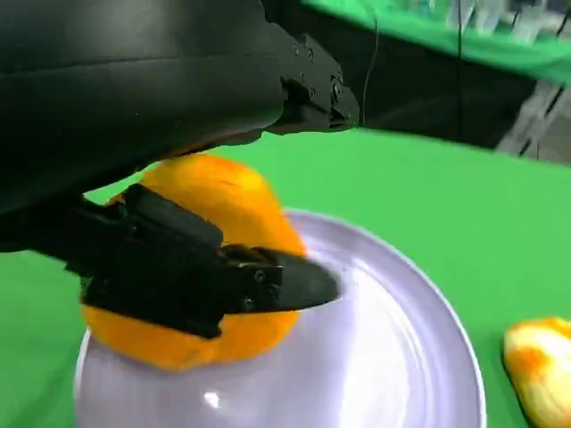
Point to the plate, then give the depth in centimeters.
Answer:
[392, 356], 19.9 centimeters

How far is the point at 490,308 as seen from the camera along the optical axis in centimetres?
24.5

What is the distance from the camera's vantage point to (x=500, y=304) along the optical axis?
9.81 inches

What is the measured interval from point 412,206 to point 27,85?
0.323 metres

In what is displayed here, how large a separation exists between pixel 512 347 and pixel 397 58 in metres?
0.731

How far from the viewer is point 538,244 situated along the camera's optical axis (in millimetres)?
315

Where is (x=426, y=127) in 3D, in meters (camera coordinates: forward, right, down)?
(0.861, 0.333, -0.216)

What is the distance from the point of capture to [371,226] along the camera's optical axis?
0.983ft

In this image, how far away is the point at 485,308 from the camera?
0.803ft

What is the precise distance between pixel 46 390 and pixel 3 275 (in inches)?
3.42

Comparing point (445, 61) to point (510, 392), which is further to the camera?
point (445, 61)

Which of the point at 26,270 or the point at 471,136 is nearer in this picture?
the point at 26,270

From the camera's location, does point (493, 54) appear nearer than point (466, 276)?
No

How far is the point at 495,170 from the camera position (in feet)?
1.392

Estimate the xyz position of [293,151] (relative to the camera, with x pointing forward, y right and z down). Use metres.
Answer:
(0.386, 0.004, -0.071)

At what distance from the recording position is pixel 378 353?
20.0 centimetres

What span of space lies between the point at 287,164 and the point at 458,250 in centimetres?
17.8

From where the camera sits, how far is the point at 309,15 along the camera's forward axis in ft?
2.514

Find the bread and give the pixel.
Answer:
(219, 201)
